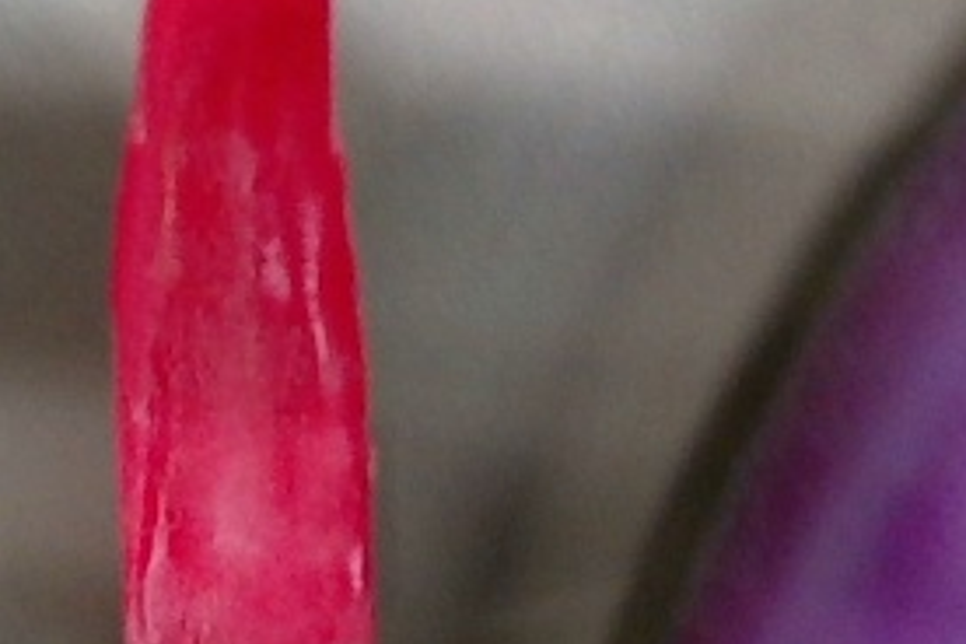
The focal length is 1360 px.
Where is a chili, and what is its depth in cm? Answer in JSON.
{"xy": [250, 239], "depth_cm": 11.8}
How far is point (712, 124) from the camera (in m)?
0.15
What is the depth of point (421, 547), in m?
0.16
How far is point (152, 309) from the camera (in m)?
0.12
